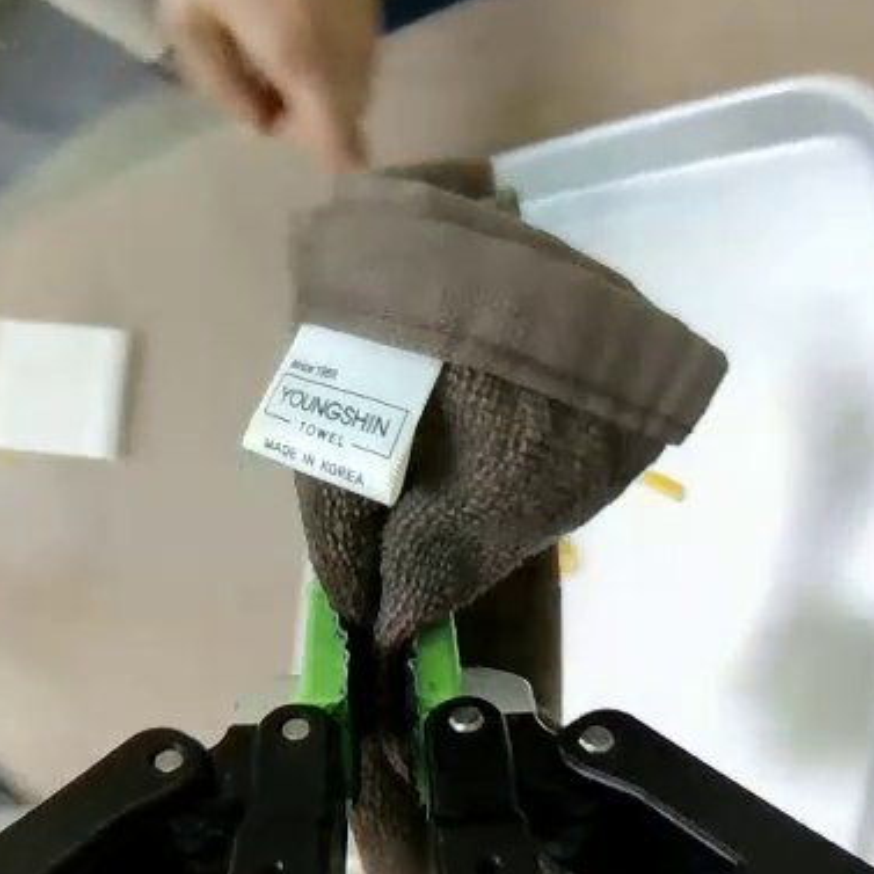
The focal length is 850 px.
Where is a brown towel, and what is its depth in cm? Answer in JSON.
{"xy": [571, 381], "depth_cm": 10.8}
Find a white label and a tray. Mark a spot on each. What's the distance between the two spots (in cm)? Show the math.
White label: at (339, 411), depth ~ 11.6 cm
Tray: at (747, 613), depth ~ 29.2 cm
Offset across the image ~ 17.7 cm
Depth offset = 29.2 - 11.6 = 17.6 cm
Total distance = sqrt(offset across the image**2 + depth offset**2) = sqrt(17.7**2 + 17.6**2) = 25.0 cm
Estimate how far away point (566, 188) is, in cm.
38.7
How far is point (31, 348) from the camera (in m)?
0.669
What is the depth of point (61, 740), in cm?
65.0
